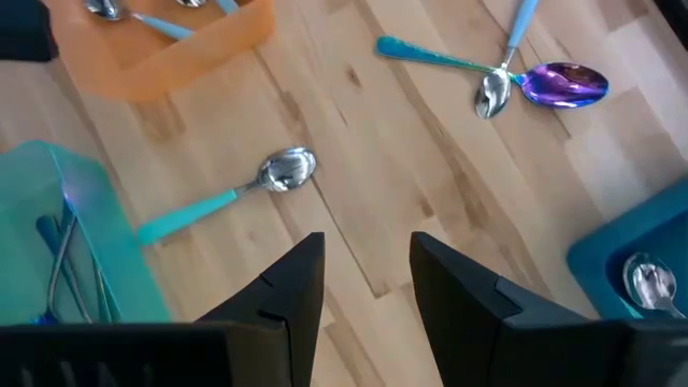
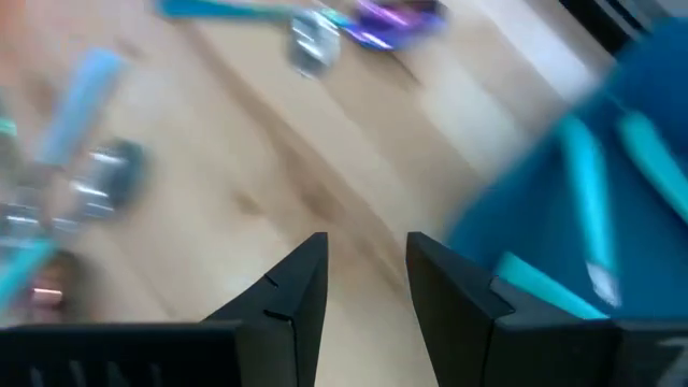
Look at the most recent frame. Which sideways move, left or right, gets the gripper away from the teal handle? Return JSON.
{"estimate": "right"}
